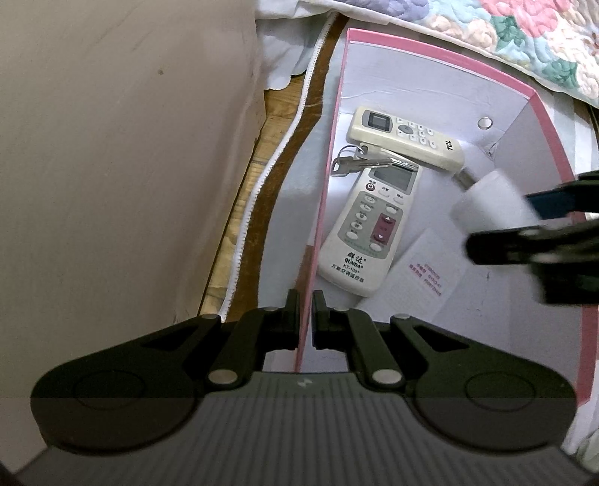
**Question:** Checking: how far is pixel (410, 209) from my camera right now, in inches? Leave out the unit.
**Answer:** 9.7

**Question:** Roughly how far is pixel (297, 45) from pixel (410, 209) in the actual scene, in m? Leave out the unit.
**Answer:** 0.262

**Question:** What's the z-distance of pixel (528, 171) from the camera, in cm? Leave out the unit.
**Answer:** 22.4

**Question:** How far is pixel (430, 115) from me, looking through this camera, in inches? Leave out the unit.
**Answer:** 11.1

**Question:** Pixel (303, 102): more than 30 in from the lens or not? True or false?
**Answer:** False

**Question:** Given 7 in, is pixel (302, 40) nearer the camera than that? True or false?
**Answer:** False

